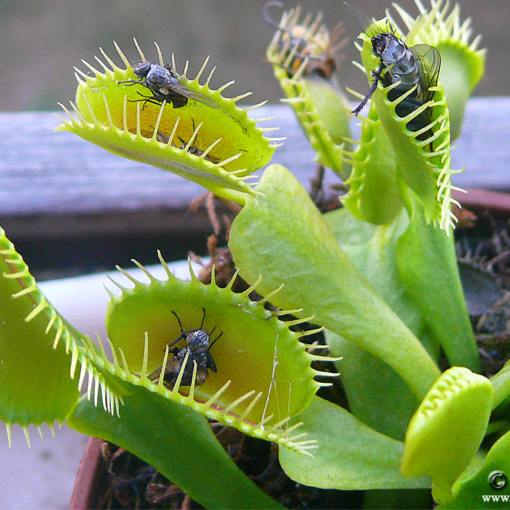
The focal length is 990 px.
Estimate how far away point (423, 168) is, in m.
0.101
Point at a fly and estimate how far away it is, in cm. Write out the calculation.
Pixel: (400, 69)
Opposite edges: (347, 3), (428, 122)
Size in the image = √((428 − 347)² + (122 − 3)²) = 144 px
Actual size ≈ 1.4 cm
Depth = focal length × actual size ÷ size in the image = 990 × 1.4 ÷ 144 = 9.6 cm
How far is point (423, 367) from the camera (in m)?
0.106
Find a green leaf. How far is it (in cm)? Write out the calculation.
Pixel: (319, 276)
Opposite edges: (247, 204), (427, 387)
Size in the image = √((427 − 247)² + (387 − 204)²) = 257 px
Actual size ≈ 2.7 cm
Depth = focal length × actual size ÷ size in the image = 990 × 2.7 ÷ 257 = 10.4 cm
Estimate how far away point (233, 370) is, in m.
0.100
